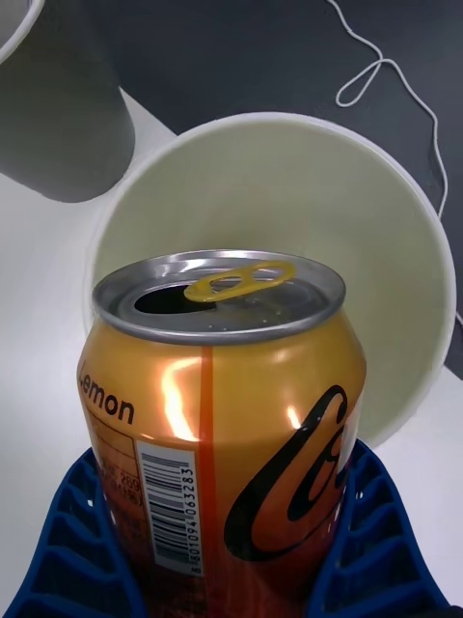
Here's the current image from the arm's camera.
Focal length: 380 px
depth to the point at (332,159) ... 236 millimetres
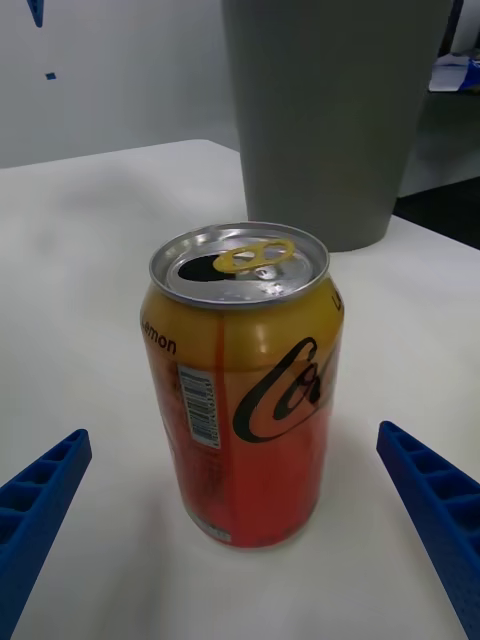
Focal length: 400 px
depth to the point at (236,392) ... 109 millimetres
